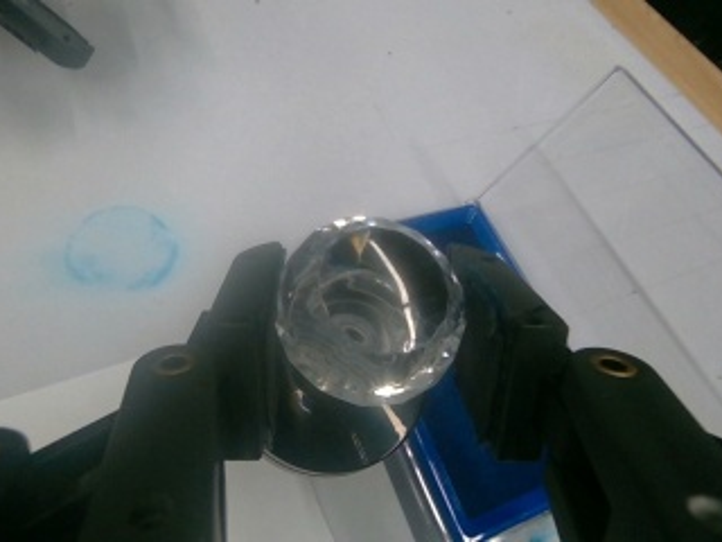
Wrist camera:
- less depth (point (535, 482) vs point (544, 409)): point (544, 409)
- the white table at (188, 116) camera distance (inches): 10.3
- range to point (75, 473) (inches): 2.4
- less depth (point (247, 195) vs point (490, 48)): point (247, 195)
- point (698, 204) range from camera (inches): 7.5
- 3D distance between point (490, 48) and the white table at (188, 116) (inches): 8.6
